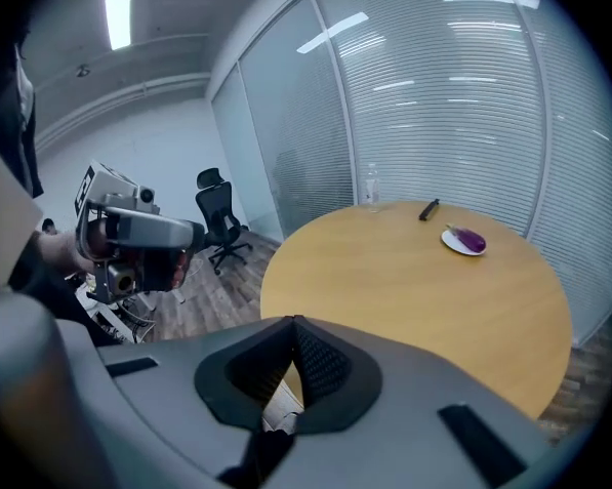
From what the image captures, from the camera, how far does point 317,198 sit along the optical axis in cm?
136.4

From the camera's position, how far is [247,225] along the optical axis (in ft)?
9.531

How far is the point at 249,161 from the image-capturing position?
1826 mm

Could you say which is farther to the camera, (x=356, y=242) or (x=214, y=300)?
(x=214, y=300)

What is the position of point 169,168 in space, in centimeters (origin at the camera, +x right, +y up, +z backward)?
(-211.9, 119.5, -176.3)

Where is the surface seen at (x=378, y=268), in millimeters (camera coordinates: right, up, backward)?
(199, -65, -403)

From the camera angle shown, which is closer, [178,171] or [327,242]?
[327,242]

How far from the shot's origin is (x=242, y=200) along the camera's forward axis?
255.6 centimetres

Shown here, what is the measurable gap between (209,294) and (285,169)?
1590 mm

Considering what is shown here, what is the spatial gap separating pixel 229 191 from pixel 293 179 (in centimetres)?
86.7

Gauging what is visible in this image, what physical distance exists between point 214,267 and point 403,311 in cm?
217.3

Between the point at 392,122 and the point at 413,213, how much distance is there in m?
0.528

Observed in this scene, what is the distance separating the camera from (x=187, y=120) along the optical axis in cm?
168.4

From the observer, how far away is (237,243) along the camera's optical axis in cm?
243.8

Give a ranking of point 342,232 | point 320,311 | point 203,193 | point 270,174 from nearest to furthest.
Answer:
point 320,311, point 342,232, point 203,193, point 270,174

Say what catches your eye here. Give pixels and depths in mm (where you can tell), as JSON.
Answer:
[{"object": "eggplant", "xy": [468, 238]}, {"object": "office chair", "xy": [219, 218], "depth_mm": 1679}]

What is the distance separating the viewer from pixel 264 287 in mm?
419

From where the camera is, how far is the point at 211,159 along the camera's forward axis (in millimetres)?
2153
